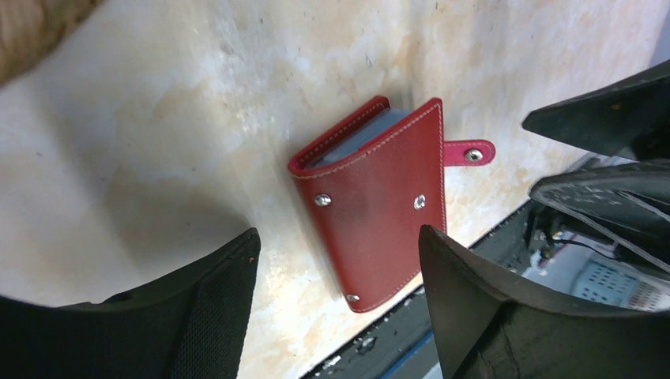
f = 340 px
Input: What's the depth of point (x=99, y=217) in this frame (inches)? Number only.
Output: 4.3
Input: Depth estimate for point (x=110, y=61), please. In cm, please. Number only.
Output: 9.8
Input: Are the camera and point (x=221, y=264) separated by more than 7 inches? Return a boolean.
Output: False
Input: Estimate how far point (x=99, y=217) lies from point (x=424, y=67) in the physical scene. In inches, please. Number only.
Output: 6.5
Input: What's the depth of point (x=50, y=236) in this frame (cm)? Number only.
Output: 10.3
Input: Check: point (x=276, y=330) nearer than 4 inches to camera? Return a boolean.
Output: False
